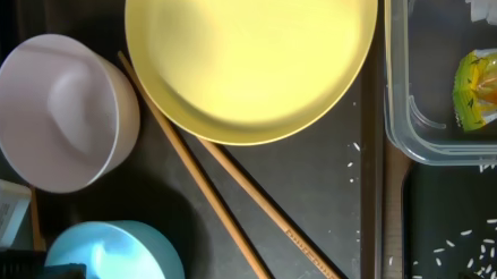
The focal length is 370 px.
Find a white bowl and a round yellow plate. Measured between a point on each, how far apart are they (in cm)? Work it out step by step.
White bowl: at (66, 111), depth ≈ 32.7 cm
Round yellow plate: at (249, 34), depth ≈ 27.4 cm
Gap across the image ≈ 17.3 cm
Depth gap = 32.7 - 27.4 = 5.3 cm
Straight-line distance = √(gap across the image² + depth gap²) = √(17.3² + 5.3²) = 18.1 cm
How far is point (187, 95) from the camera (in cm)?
29.3
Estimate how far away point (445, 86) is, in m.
0.241
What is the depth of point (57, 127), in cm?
32.9
